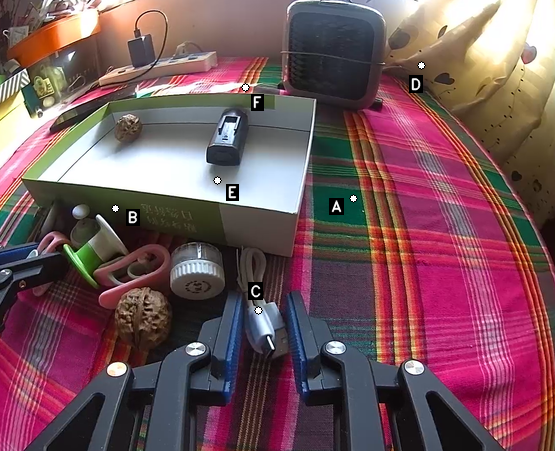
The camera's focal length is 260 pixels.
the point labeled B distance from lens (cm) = 14.0
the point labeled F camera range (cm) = 32.2
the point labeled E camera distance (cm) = 18.7
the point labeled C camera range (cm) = 11.4
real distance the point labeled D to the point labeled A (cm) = 42.7
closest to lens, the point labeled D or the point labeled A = point labeled A
